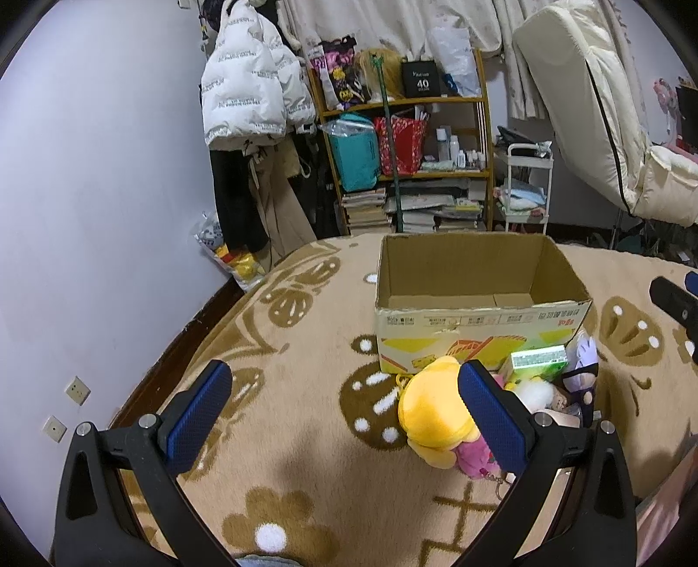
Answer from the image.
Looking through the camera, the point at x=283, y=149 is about 104.2 cm away.
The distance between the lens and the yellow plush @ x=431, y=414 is 21.2 cm.
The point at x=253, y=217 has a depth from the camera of 107.3 cm.
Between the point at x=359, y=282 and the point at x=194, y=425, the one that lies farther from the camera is the point at x=359, y=282.
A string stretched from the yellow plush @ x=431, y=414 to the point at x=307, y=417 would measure 14.9 cm.
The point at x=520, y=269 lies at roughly 34.3 cm from the camera.
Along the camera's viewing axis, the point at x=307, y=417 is 28.8 cm out.
